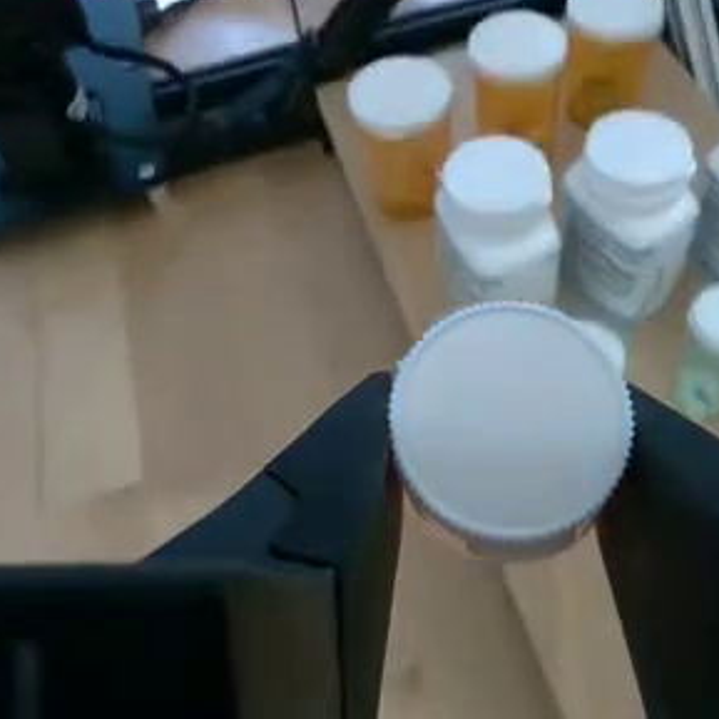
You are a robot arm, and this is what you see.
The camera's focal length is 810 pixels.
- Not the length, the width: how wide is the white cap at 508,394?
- Approximately 2.6 cm.
